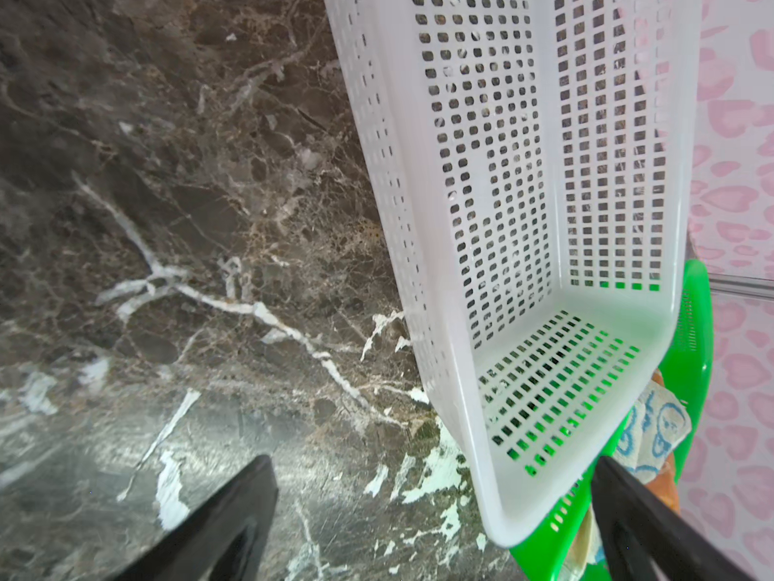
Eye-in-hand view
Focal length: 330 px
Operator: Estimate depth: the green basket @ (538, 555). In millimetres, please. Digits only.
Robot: 280
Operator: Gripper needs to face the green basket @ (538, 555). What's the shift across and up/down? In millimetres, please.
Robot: 94 right, 229 down
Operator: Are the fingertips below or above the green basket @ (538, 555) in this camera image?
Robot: above
